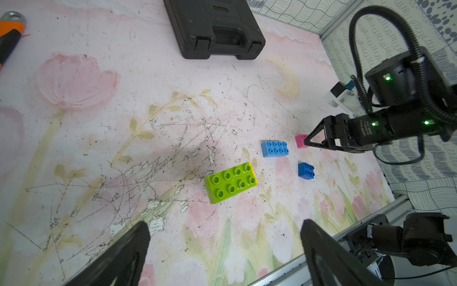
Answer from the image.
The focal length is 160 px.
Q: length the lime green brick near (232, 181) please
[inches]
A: 2.6 inches
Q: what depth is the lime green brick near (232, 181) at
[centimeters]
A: 20.4 centimeters
